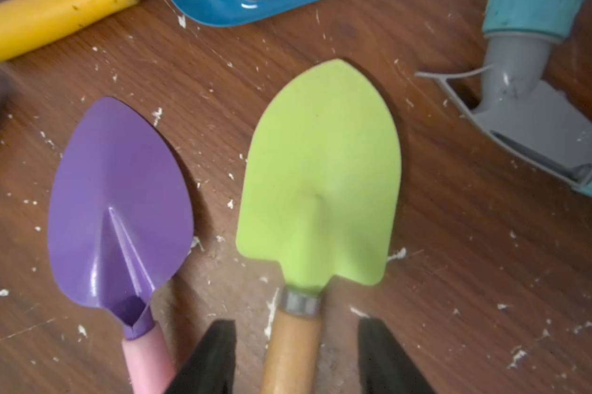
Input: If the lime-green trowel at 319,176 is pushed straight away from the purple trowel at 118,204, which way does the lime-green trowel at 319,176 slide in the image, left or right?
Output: Right.
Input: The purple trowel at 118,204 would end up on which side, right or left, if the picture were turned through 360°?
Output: Left.
